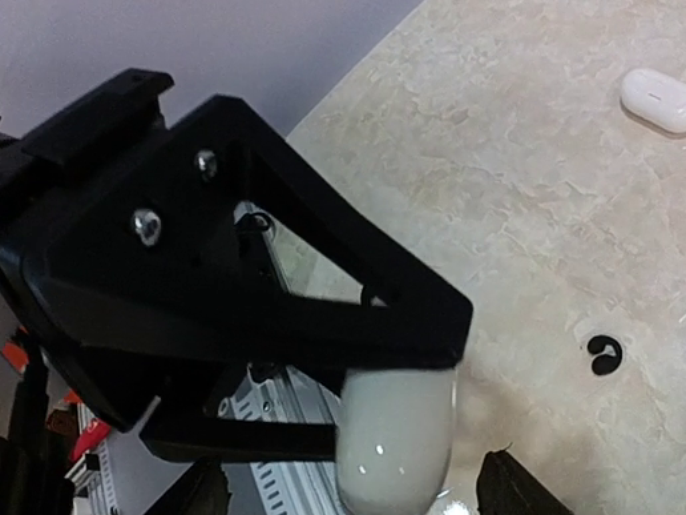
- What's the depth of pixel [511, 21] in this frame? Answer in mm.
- around 384 millimetres
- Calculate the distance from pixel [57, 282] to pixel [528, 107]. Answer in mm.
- around 373 millimetres
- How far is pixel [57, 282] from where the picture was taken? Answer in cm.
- around 6.3 centimetres
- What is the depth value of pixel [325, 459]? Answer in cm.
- around 11.8 centimetres
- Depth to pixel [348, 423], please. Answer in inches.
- around 3.4 inches
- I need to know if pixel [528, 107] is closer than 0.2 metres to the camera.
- no
